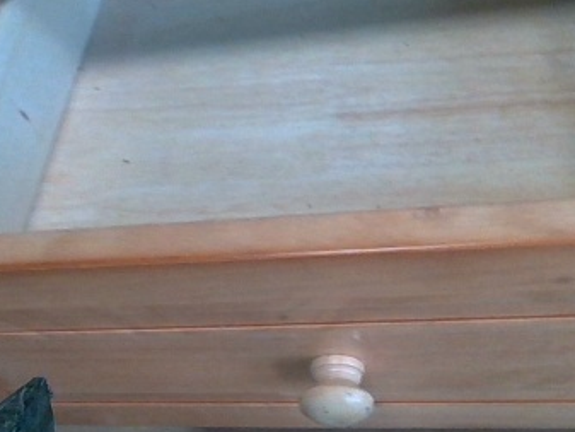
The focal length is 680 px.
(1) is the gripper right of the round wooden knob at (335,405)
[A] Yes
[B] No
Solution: [B]
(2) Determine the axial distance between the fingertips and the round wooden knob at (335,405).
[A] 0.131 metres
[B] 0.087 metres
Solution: [B]
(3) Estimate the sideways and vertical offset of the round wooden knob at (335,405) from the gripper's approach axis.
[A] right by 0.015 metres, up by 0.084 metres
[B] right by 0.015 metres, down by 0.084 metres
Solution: [B]
